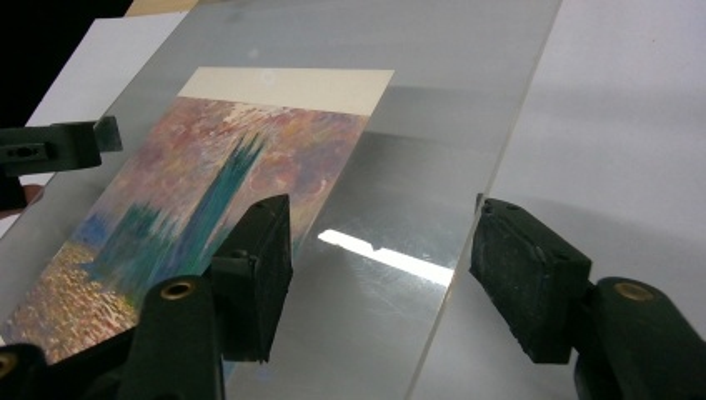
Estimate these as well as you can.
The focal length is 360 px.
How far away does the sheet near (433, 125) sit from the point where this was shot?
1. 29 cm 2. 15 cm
2. 15 cm
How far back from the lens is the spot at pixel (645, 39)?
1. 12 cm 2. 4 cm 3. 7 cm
1. 12 cm
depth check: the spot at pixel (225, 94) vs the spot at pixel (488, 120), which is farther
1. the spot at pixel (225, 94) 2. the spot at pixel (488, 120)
1. the spot at pixel (225, 94)
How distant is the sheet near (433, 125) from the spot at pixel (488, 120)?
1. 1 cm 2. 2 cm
2. 2 cm
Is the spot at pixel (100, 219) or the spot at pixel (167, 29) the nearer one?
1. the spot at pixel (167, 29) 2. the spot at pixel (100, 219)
2. the spot at pixel (100, 219)
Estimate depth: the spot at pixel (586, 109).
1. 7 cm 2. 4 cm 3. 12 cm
3. 12 cm
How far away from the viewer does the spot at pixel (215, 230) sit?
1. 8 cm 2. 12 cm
2. 12 cm
